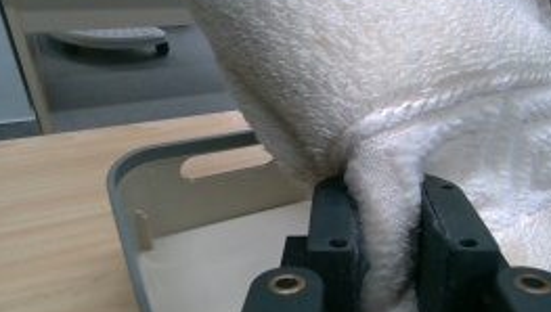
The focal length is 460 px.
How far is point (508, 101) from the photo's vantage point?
0.368 ft

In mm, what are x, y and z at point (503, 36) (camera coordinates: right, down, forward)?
(60, -32, 115)

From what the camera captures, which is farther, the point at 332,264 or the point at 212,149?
the point at 212,149

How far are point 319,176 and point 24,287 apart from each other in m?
0.319

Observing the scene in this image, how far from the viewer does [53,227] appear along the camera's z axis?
401mm

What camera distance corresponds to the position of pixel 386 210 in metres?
0.090

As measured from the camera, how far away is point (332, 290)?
0.076 meters

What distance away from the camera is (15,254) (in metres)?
0.376

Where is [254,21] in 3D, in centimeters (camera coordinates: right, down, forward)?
(-0.4, -2.8, 10.0)

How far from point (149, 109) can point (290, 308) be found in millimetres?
1655

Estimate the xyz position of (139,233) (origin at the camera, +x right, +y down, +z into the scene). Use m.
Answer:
(-0.105, 0.061, 0.369)

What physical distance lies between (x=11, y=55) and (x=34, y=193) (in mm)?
1066

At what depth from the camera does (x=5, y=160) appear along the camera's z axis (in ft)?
1.536

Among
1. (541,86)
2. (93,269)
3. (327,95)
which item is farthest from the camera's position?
(93,269)

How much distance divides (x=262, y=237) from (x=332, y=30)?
319mm

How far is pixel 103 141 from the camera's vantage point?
50.5 centimetres

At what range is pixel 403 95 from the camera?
0.098 metres

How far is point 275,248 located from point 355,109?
1.016ft

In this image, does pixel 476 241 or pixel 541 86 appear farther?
pixel 541 86

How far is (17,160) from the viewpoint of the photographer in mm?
469

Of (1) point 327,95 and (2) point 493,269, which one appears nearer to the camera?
(2) point 493,269

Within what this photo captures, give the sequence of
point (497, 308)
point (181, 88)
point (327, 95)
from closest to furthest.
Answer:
point (497, 308), point (327, 95), point (181, 88)

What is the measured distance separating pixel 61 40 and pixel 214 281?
1799mm
